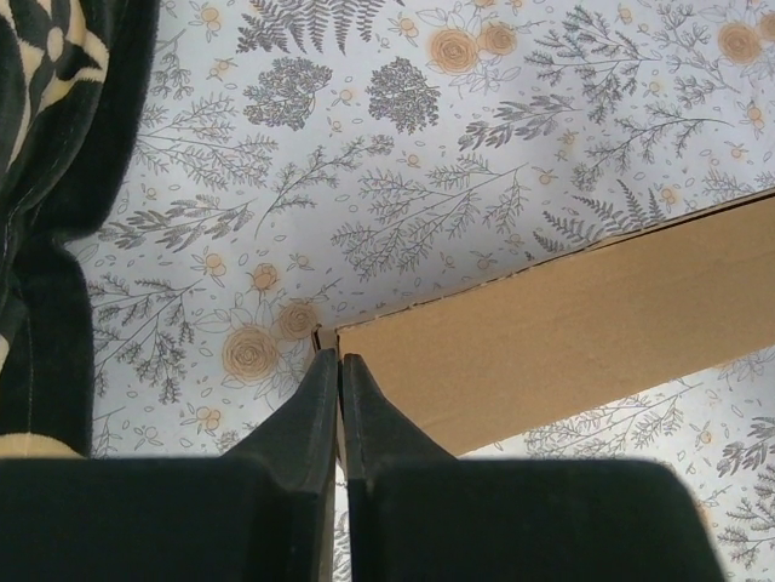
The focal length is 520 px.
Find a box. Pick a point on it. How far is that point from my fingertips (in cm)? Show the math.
Where the fingertips would meet: at (344, 362), depth ≈ 14.9 cm
Box: at (643, 308), depth ≈ 20.8 cm
Ahead = object depth - fingertip depth = 20.8 - 14.9 = 5.9 cm
Right of the fingertips ≈ 11.9 cm
Down from the fingertips ≈ -1.4 cm
Distance = √(ahead² + right² + down²) = √(5.9² + 11.9² + (-1.4)²) = 13.4 cm
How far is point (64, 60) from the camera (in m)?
0.349
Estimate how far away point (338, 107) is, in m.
0.401
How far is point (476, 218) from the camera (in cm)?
40.2
